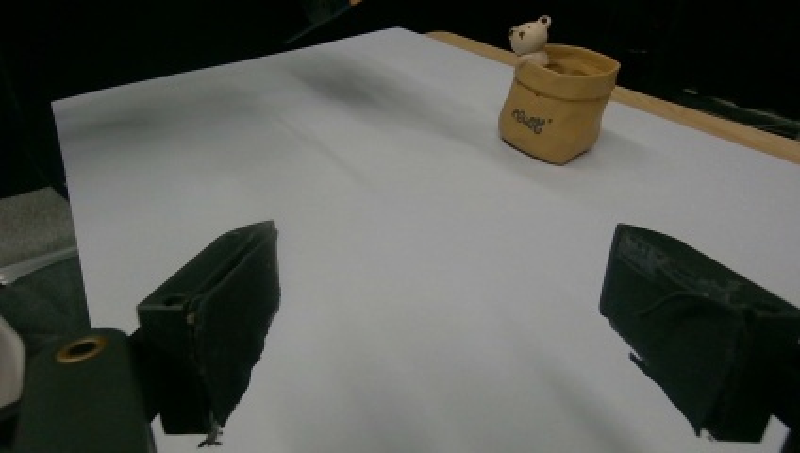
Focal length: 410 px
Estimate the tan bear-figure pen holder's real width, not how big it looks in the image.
7 cm.
